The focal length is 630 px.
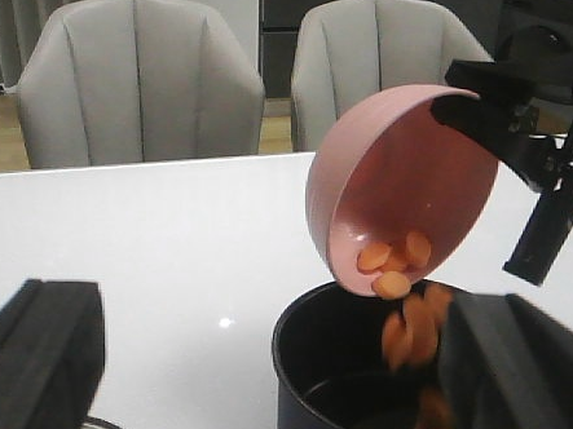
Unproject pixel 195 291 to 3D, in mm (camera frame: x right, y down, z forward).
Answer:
(-87, 73, 610)

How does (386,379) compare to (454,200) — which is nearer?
(454,200)

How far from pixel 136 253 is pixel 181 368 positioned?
192 millimetres

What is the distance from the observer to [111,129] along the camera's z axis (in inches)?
51.16

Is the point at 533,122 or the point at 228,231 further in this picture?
the point at 228,231

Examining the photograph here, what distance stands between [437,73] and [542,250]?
1.14m

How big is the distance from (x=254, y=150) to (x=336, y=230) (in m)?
0.92

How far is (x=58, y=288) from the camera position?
0.338 feet

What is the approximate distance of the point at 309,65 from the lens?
1.29 m

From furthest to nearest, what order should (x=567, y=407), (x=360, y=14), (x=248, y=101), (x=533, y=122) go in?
1. (x=360, y=14)
2. (x=248, y=101)
3. (x=533, y=122)
4. (x=567, y=407)

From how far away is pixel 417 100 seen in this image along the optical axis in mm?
330

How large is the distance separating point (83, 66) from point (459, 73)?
105.0 centimetres

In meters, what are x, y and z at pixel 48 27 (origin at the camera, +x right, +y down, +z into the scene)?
(-0.470, -0.369, 1.232)

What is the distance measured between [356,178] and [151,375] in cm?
23.4

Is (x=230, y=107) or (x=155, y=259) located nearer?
(x=155, y=259)

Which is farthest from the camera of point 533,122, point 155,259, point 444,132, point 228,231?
point 228,231

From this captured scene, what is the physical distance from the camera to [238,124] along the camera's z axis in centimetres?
128.2

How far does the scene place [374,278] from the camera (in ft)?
1.29

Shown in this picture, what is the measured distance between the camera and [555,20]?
210.0 cm

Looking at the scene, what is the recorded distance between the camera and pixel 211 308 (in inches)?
23.01

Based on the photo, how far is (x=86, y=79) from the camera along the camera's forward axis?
4.111ft

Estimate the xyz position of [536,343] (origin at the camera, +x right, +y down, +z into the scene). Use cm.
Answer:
(3.5, 1.8, 9.3)

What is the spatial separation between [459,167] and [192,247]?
1.200ft
